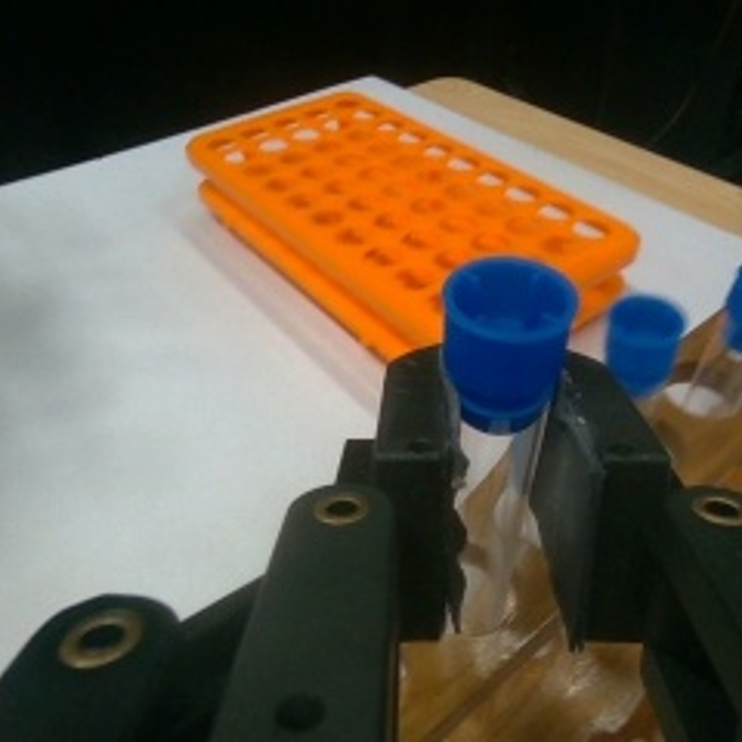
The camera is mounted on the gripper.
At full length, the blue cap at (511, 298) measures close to 0.019 metres.
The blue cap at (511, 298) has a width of 0.013 metres.
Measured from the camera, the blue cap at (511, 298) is 0.074 metres away.
